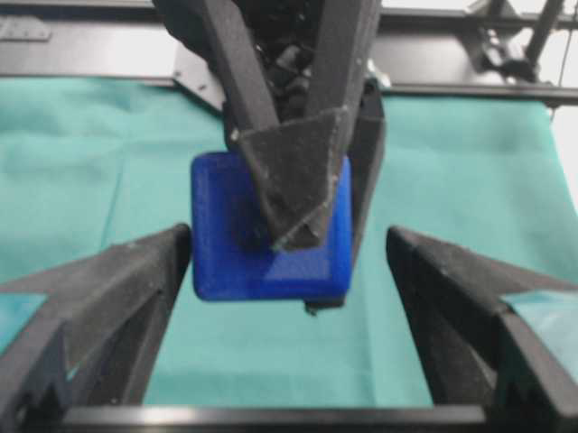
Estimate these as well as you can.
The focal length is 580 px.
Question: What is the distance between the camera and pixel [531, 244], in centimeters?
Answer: I'd say 54.1cm.

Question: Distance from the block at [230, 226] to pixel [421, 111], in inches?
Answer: approx 21.8in

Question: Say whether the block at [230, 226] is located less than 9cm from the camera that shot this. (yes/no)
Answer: No.

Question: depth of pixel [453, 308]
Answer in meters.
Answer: Pixel [453, 308] sits about 0.117m away.

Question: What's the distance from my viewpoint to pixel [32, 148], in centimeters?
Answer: The camera is 59.2cm from pixel [32, 148].

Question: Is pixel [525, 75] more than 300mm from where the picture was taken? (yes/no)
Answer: Yes.

